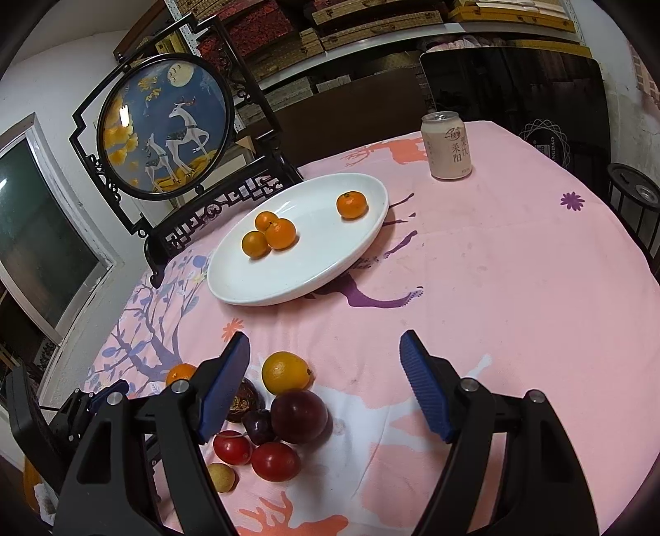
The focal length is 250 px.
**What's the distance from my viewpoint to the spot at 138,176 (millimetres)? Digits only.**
392

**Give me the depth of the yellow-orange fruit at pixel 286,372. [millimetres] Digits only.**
174

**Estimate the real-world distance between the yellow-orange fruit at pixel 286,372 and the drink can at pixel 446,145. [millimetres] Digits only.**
319

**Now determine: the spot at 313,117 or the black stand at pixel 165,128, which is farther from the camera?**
spot at 313,117

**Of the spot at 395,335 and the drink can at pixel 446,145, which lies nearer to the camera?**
spot at 395,335

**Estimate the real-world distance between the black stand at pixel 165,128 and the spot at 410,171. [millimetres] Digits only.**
465

